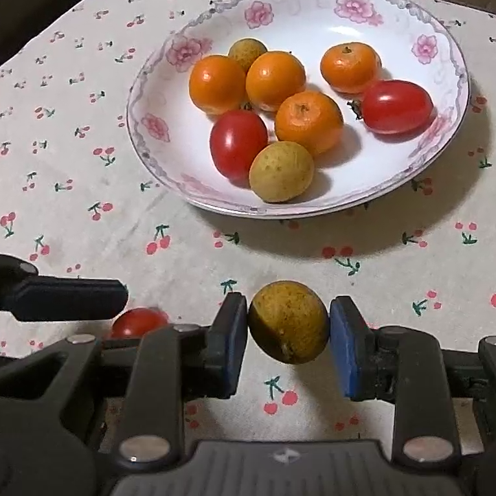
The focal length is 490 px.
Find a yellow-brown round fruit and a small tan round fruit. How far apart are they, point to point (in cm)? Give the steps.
Yellow-brown round fruit: at (247, 52), depth ≈ 28.1 cm
Small tan round fruit: at (286, 315), depth ≈ 13.8 cm
Gap in the image plane ≈ 12.2 cm
Depth gap = 28.1 − 13.8 = 14.3 cm
Distance = √(gap in the image plane² + depth gap²) = √(12.2² + 14.3²) = 18.8 cm
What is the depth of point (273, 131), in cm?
26.9
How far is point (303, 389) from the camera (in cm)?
19.2
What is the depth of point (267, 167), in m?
0.221
